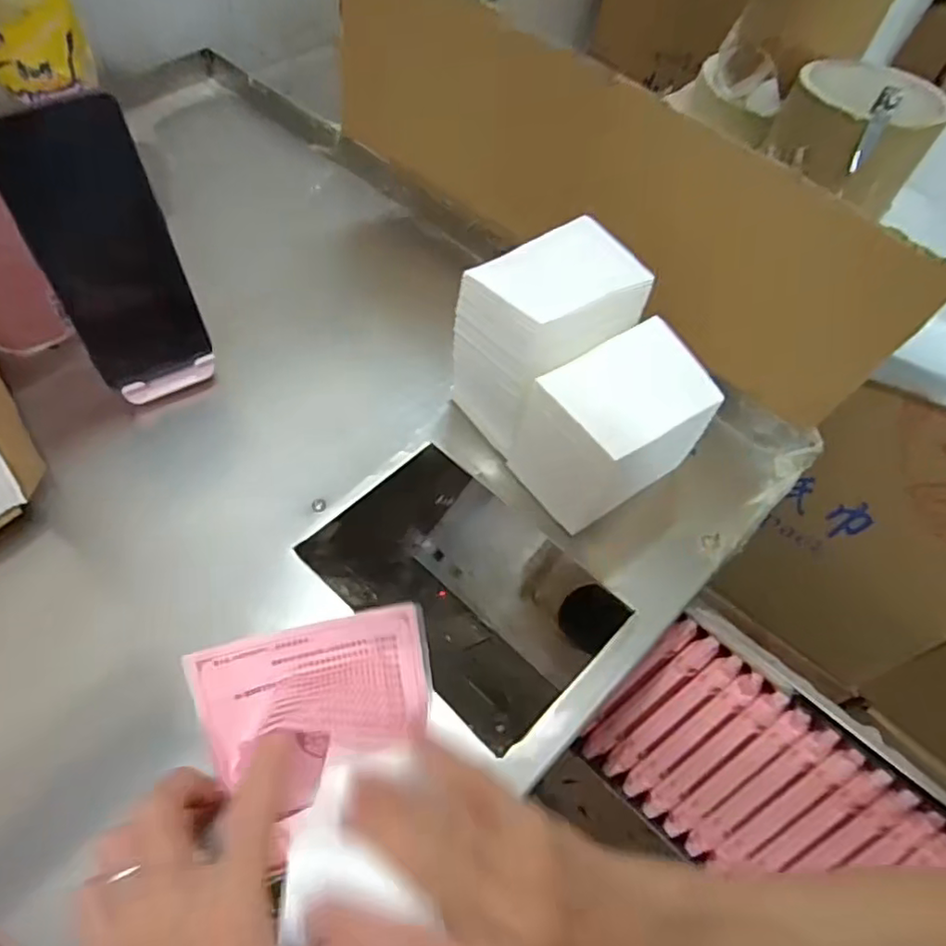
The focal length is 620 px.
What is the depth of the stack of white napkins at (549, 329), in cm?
40.4
